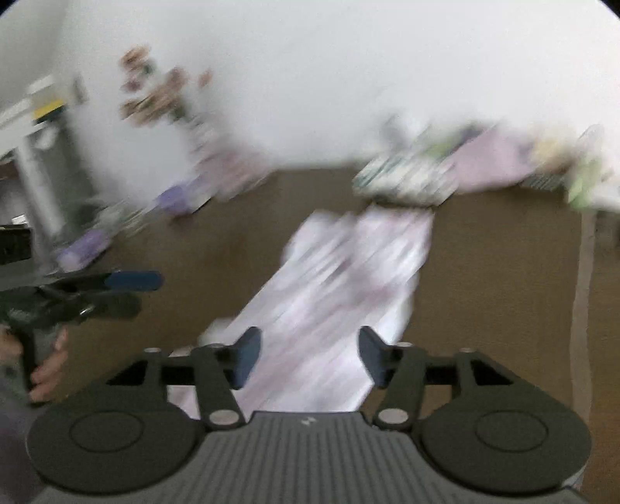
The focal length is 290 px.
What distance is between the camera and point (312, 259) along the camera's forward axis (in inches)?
14.07

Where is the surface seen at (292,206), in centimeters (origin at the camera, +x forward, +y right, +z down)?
(56.6, -3.5, -11.2)

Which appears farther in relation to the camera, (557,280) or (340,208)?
(340,208)

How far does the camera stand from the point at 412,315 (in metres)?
0.272

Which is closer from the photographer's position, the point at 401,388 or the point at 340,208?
the point at 401,388

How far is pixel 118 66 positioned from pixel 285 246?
1537mm

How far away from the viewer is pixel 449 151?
1.619 ft

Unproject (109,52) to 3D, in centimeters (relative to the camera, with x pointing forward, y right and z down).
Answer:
(98.8, -111.8, -116.9)

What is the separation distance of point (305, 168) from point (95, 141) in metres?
2.159

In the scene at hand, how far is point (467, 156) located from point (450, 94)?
0.169 meters

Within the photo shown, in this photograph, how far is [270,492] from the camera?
3.4cm

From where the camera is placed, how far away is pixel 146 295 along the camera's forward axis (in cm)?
43.9

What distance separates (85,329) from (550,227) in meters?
0.791

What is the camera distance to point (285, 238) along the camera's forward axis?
46.6 cm

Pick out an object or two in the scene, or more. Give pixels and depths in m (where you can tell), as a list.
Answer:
- pale cable (583, 295)
- lilac cloth (492, 163): 0.413 m

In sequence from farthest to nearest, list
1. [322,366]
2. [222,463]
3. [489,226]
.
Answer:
[489,226]
[322,366]
[222,463]

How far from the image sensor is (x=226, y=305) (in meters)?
0.358

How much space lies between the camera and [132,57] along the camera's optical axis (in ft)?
1.736
